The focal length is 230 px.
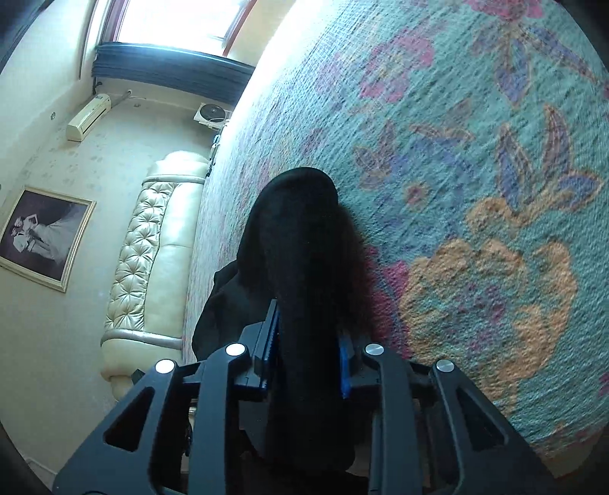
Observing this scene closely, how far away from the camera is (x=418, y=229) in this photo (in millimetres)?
111

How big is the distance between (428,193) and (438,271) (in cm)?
4.0

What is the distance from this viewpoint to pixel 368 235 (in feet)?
0.47

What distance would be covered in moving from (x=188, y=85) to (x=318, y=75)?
9.203 ft

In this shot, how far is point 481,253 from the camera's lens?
0.08 meters

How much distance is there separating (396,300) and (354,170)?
9.7cm

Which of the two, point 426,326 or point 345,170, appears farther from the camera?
point 345,170

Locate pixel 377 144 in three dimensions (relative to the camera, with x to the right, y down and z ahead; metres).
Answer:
(0.049, -0.070, 0.147)

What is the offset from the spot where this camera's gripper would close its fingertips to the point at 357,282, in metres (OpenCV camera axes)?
(0.032, -0.014, 0.016)

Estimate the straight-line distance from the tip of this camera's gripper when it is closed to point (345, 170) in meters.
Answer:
0.11

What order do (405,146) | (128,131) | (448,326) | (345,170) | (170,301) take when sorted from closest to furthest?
(448,326) → (405,146) → (345,170) → (170,301) → (128,131)

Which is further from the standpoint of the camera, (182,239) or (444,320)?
(182,239)

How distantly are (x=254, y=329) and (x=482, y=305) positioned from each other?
3.84 inches

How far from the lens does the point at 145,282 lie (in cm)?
125.9

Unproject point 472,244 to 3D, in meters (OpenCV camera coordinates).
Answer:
(0.072, -0.001, 0.083)

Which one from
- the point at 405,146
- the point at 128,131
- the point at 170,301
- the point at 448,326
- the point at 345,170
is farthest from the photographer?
the point at 128,131

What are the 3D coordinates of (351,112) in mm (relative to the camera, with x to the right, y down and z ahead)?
(40, -117, 180)

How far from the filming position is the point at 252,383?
0.216 ft

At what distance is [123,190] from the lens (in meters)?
1.67

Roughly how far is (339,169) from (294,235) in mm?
90

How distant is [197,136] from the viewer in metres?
2.25

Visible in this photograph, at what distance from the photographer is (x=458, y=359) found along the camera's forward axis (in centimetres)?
7.8

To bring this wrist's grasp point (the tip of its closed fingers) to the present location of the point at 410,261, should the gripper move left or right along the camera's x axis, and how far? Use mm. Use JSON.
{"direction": "right", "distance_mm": 52}

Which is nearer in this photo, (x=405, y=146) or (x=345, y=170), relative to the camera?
(x=405, y=146)

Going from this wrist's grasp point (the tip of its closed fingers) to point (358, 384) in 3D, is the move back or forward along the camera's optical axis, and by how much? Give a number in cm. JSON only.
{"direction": "back", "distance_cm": 6.4}

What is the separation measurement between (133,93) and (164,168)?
1.67 metres

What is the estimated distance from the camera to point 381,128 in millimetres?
144
